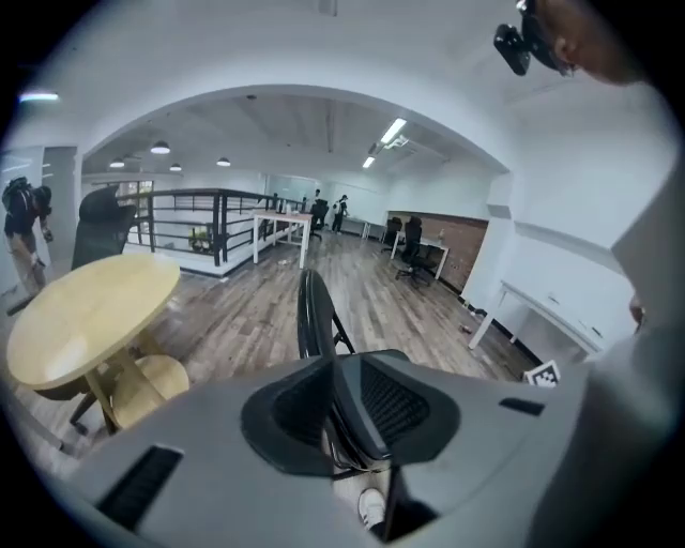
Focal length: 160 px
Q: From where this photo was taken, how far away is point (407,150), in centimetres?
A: 408.9 centimetres
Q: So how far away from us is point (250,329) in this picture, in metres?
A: 1.146 metres
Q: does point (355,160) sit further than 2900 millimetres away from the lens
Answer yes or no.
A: Yes
